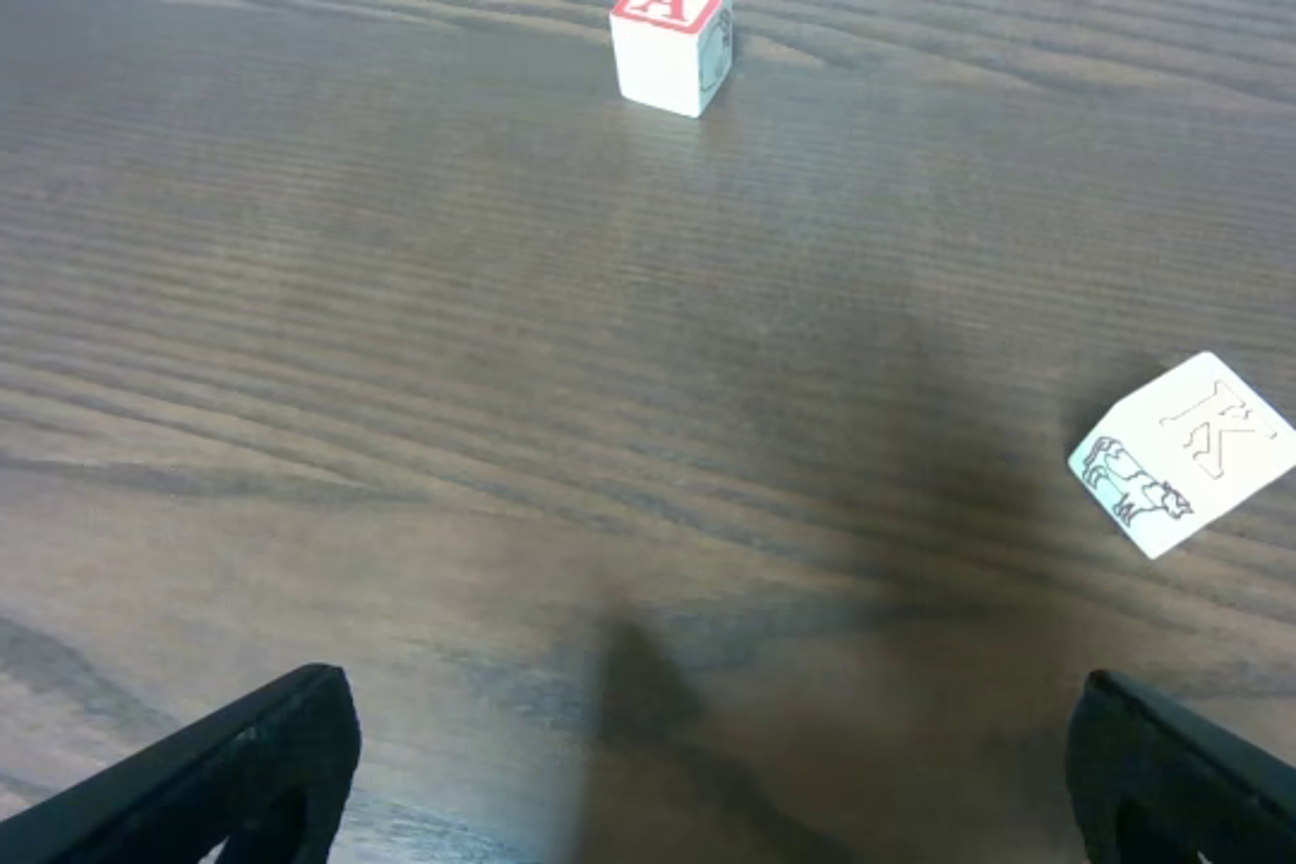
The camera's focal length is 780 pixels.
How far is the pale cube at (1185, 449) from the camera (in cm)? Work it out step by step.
Physical size: about 3.2 cm
Opposite edges: (1143, 387), (1228, 512)
Size in the image = sqrt((1228 - 1143)^2 + (512 - 387)^2) = 151 px
Depth = focal length * physical size / size in the image = 780 * 3.2 / 151 = 16.5 cm
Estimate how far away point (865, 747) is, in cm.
16.8
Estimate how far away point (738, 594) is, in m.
0.185
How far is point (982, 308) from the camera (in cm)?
22.1
